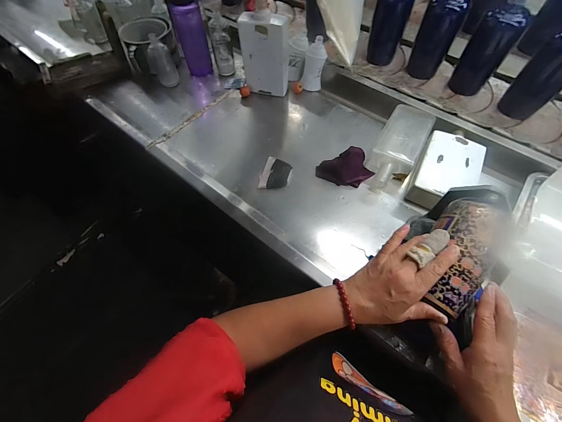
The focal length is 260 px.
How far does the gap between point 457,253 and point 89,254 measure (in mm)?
1128

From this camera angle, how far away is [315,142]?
0.598 metres

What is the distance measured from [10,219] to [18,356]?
55.8 cm

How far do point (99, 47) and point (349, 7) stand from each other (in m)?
0.863

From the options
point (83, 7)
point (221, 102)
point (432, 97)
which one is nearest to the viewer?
point (432, 97)

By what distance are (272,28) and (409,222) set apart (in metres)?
0.495

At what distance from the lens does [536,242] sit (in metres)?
0.460

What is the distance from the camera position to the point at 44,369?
33.60 inches

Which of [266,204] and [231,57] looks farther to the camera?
[231,57]

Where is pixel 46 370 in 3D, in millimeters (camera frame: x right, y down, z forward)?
(-775, 527, 855)

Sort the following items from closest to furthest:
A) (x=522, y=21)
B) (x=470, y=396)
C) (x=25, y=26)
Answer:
1. (x=470, y=396)
2. (x=522, y=21)
3. (x=25, y=26)

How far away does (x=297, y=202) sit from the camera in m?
0.525

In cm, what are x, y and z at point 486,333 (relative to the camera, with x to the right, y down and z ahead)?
(24.3, 14.4, 30.6)

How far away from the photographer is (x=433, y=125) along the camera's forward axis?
570 mm

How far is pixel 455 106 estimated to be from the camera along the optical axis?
60.9cm

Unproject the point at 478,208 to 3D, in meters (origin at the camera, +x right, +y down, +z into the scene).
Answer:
(0.264, -0.004, 0.346)

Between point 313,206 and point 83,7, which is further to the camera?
point 83,7

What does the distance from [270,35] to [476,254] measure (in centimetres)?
57.3

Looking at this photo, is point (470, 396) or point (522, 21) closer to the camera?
point (470, 396)

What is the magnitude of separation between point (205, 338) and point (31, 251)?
1.344 m

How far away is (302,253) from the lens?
0.465 metres

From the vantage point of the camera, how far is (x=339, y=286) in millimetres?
342

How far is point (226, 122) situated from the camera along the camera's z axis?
71.9cm
